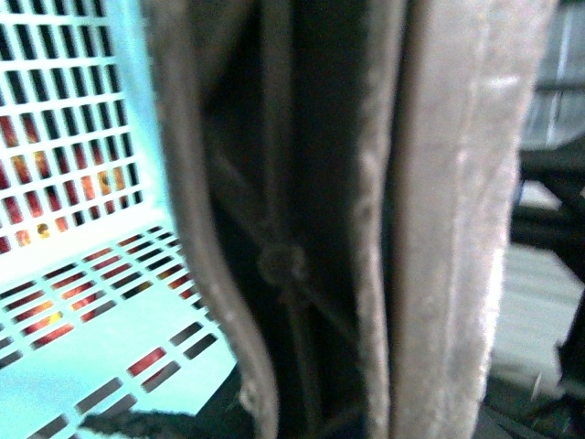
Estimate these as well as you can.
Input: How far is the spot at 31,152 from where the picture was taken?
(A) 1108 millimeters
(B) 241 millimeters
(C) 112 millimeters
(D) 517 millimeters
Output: (B) 241 millimeters
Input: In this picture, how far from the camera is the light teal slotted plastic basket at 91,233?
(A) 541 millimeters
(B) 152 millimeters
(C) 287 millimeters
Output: (C) 287 millimeters
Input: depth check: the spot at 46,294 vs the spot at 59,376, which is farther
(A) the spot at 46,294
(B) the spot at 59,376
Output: (A) the spot at 46,294
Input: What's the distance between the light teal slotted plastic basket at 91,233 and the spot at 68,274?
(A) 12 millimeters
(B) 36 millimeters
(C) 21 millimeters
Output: (B) 36 millimeters
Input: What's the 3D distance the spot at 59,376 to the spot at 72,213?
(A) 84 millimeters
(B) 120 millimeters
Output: (B) 120 millimeters
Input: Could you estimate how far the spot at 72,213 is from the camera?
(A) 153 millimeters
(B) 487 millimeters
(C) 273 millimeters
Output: (C) 273 millimeters
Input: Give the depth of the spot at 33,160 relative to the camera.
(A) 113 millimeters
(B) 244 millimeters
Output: (B) 244 millimeters
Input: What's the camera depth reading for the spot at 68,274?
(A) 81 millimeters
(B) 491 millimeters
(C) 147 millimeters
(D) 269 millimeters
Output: (D) 269 millimeters
